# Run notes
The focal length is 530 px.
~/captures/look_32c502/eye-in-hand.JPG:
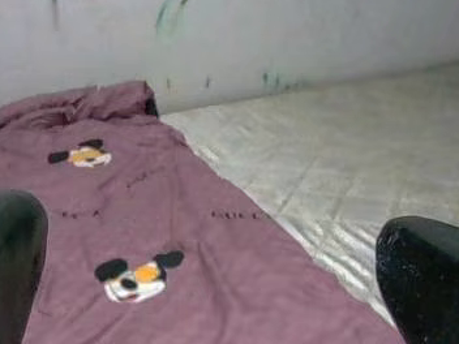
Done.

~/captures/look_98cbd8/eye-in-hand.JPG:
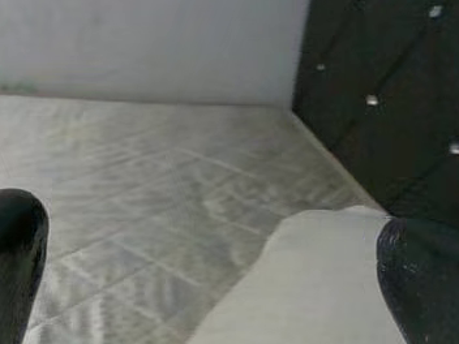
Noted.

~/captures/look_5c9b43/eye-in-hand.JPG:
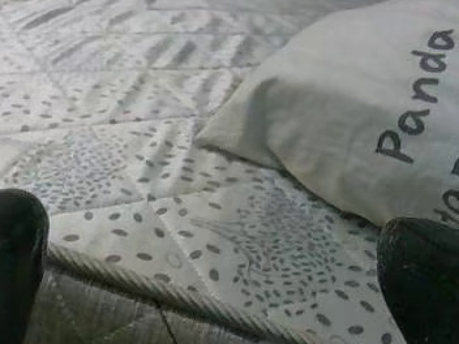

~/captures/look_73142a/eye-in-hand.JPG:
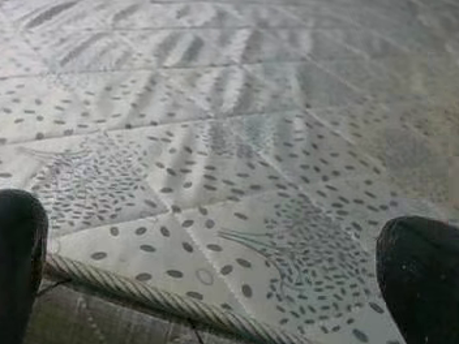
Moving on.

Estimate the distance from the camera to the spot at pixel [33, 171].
32.8 cm.
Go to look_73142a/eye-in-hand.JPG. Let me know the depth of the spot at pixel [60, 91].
42.4 cm.
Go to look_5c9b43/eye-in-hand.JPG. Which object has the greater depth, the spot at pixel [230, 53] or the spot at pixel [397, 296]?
The spot at pixel [230, 53].
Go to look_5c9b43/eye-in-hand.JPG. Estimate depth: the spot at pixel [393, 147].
31.7 cm.
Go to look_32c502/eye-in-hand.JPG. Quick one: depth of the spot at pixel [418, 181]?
102.0 cm.
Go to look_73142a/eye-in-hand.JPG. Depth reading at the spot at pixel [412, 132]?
50.8 cm.
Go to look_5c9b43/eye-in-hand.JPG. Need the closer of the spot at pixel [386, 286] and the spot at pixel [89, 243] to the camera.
The spot at pixel [386, 286].
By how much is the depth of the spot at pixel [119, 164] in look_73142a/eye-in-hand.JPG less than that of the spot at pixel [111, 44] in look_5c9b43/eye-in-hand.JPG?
20.1 cm.
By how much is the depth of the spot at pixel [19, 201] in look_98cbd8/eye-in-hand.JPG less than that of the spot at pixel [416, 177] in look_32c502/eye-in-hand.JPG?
94.6 cm.
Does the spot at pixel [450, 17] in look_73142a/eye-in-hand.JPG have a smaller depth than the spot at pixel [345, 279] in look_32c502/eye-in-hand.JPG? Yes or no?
No.
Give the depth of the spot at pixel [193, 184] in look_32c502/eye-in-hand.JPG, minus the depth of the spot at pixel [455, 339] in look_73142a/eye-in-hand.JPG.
89.8 cm.
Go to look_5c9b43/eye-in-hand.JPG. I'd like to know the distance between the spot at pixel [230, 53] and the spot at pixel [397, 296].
53.9 cm.
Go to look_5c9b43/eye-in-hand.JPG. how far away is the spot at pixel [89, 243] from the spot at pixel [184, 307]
6.6 cm.
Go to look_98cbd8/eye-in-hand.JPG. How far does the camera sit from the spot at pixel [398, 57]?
96.9 cm.
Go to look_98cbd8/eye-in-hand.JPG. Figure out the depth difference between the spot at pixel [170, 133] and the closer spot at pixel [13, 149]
17.9 cm.
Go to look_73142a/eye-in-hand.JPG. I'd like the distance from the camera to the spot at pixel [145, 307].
26.5 cm.
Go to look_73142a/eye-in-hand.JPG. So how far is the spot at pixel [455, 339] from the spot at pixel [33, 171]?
29.7 cm.
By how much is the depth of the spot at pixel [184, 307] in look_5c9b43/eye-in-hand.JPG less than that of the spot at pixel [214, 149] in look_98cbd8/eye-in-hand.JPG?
89.1 cm.
